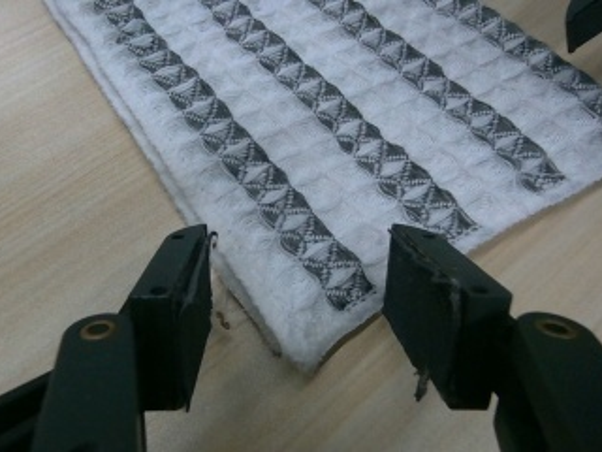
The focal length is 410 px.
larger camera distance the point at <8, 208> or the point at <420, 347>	The point at <8, 208>
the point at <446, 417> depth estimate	4.1 inches
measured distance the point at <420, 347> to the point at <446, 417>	1.4 inches
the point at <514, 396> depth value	2.5 inches
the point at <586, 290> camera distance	4.7 inches
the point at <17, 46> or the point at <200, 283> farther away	The point at <17, 46>
